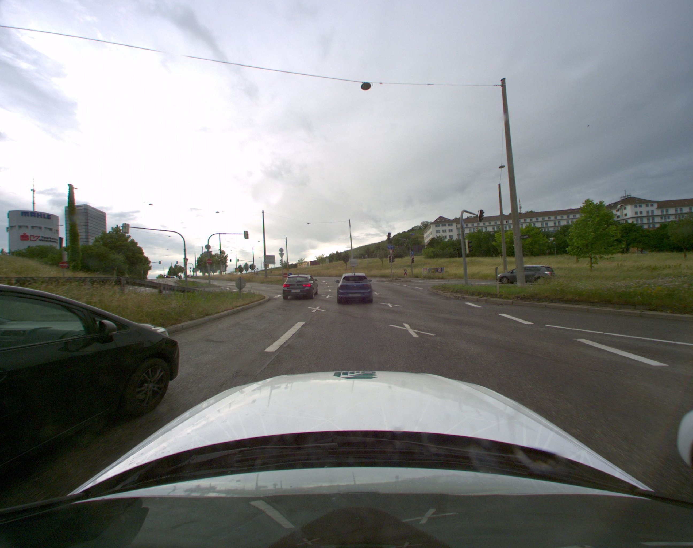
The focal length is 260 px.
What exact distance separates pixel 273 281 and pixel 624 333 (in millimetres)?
36471

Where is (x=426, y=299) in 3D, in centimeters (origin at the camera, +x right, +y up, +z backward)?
(381, -136, -1314)

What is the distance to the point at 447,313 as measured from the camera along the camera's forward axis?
924cm

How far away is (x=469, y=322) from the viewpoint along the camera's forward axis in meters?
7.61

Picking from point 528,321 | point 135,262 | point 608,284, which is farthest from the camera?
point 135,262

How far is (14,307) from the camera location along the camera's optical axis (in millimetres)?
1976

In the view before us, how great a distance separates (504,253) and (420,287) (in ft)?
53.0

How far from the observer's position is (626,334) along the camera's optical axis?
19.4 ft

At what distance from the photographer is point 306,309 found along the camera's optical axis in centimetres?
1097

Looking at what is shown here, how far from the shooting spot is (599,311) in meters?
8.65

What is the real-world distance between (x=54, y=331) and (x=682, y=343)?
9.74m

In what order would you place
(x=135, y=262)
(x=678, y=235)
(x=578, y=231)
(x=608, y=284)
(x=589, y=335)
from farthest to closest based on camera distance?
1. (x=135, y=262)
2. (x=678, y=235)
3. (x=578, y=231)
4. (x=608, y=284)
5. (x=589, y=335)

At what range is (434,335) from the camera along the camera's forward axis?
629cm

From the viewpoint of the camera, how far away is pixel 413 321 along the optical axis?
803cm

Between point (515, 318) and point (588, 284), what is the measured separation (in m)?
4.32

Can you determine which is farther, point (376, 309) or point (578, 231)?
point (578, 231)

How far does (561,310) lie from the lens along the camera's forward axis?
9088 millimetres

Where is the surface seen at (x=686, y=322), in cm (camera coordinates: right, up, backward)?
(893, -132, -691)

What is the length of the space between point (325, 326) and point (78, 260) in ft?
120

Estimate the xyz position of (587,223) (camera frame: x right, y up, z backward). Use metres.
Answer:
(23.95, 4.95, -26.33)

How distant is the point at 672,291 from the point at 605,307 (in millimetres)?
1741

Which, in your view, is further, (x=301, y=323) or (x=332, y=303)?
(x=332, y=303)

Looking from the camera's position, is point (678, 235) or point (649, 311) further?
point (678, 235)
